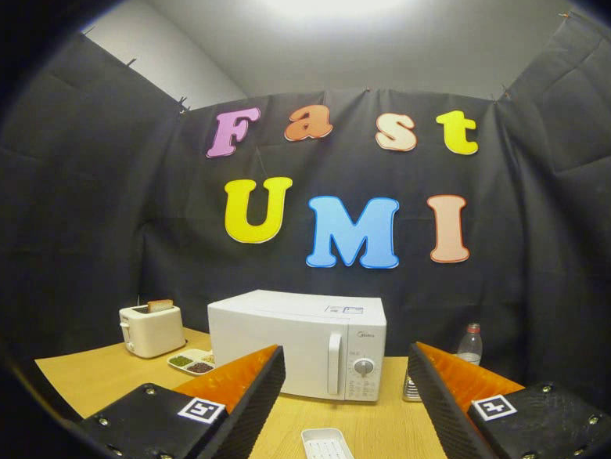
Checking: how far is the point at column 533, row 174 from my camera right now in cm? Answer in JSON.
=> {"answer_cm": 71.1}
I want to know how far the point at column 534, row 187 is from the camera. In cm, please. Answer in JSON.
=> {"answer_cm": 69.5}
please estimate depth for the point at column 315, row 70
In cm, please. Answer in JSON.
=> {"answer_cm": 203.1}
